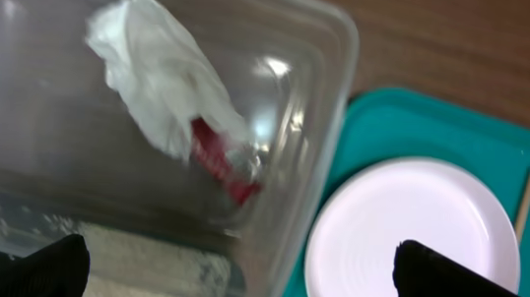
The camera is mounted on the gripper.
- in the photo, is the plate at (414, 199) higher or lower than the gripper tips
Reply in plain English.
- The plate at (414, 199) is higher in the photo.
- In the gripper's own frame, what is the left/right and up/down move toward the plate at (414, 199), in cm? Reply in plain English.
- The sideways and vertical offset from the gripper's axis to the plate at (414, 199) is 15.4 cm to the right and 10.2 cm down.
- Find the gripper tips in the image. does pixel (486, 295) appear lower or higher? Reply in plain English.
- Pixel (486, 295) is lower in the image.
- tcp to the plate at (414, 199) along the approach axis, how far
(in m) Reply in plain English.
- Moving straight along its axis, the tool tip reaches the level of the plate at (414, 199) after 0.163 m.
